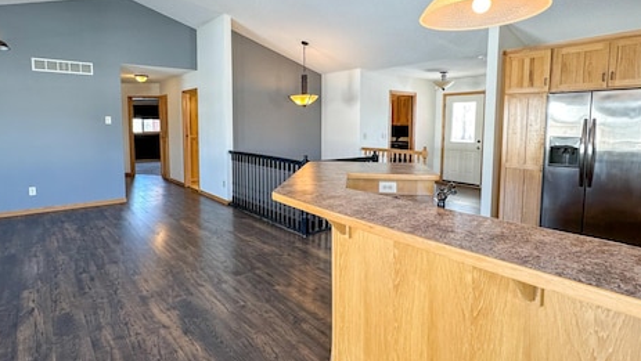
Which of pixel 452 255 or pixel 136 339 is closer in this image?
pixel 452 255

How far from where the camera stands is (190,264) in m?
3.51

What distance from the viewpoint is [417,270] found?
1596mm

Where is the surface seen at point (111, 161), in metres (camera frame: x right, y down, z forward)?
(-3.34, -0.32, 5.79)

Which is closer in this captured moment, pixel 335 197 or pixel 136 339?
pixel 335 197

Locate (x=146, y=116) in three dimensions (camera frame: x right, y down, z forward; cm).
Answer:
(-600, -220, 1239)

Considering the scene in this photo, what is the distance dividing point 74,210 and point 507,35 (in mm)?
6277

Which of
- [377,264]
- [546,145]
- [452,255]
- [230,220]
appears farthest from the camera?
[230,220]

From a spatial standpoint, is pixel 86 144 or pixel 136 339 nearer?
pixel 136 339

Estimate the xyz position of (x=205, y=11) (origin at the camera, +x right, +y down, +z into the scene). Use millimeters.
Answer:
(-1791, -2626, 5527)

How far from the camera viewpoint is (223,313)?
269 cm

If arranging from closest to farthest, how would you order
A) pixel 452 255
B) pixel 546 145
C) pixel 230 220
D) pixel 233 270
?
pixel 452 255 < pixel 233 270 < pixel 546 145 < pixel 230 220

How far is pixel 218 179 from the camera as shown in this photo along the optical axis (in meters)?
6.18

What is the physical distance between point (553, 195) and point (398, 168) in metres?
2.14

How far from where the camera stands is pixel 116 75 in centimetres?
567

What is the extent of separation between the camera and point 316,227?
15.1ft

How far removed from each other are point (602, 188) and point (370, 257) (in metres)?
3.21

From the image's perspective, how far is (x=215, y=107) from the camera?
5938 mm

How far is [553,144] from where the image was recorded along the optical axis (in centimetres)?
400

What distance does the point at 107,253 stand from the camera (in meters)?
3.76

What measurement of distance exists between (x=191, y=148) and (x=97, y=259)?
13.4ft

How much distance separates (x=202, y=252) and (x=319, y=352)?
1.98 m

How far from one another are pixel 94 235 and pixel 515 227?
14.7 feet
